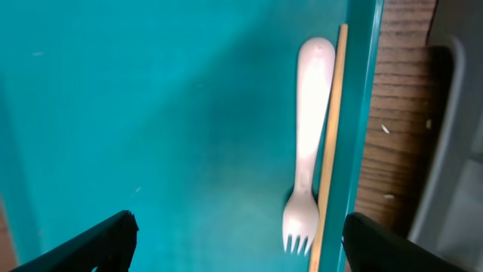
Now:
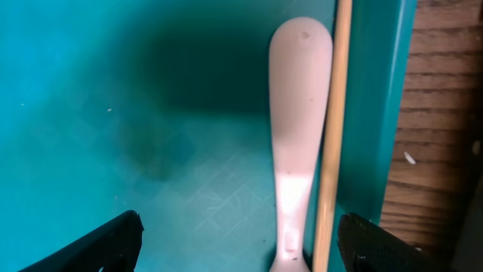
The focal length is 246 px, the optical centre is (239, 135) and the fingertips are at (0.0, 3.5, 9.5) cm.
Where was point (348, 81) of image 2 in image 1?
[344, 77]
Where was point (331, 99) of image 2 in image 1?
[333, 87]
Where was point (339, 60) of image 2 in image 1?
[339, 62]
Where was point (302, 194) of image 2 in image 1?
[313, 146]
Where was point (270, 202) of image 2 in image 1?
[292, 153]
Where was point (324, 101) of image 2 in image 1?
[329, 88]
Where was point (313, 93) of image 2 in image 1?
[323, 82]
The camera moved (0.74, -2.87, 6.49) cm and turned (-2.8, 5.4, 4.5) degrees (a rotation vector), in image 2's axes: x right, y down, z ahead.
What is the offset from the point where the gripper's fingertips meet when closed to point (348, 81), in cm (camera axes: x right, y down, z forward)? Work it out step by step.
Match in image 1: (344, 77)
Lens distortion: small
Corrected for the turn = (344, 77) rotated by (2.8, -5.4, -4.5) degrees = (314, 59)
Disparity in x = 314 - 348 = -34 px
Pixels from centre = 314 - 239 = 75 px
Depth = (focal length × move right - pixels from centre × move ahead) / disparity = (246 × 0.74 - 75 × 6.49) / (-34) = (182.04 - 486.75) / (-34) = -304.71 / (-34) = 9.0 cm
Right of the camera = (x - centre x) × depth / focal length = (348 - 239) × 9.0 / 246 = 4.0 cm
Down from the camera = (y - centre y) × depth / focal length = (81 - 135) × 9.0 / 246 = -2.0 cm
Offset = (right, down, depth) - fingertips = (4.0, -2.0, 9.0) - (0.0, 3.5, 9.5) = (4.0, -5.5, -0.5) cm
Between the fingers? no
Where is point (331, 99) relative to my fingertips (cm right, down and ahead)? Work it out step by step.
Match in image 1: (333, 87)
Lens distortion: small
Corrected for the turn = (333, 87) rotated by (2.8, -5.4, -4.5) degrees = (304, 70)
Disparity in y = 70 - 99 = -29 px
Pixels from centre = 70 - 135 = -65 px
Depth = (focal length × move down - pixels from centre × move ahead) / disparity = (246 × (-2.87) - (-65) × 6.49) / (-29) = (-706.02 - (-421.85)) / (-29) = -284.17 / (-29) = 9.8 cm
Right of the camera = (x - centre x) × depth / focal length = (331 - 239) × 9.8 / 246 = 3.7 cm
Down from the camera = (y - centre y) × depth / focal length = (99 - 135) × 9.8 / 246 = -1.4 cm
Offset = (right, down, depth) - fingertips = (3.7, -1.4, 9.8) - (0.0, 3.5, 9.5) = (3.7, -4.9, 0.3) cm
Between the fingers? no
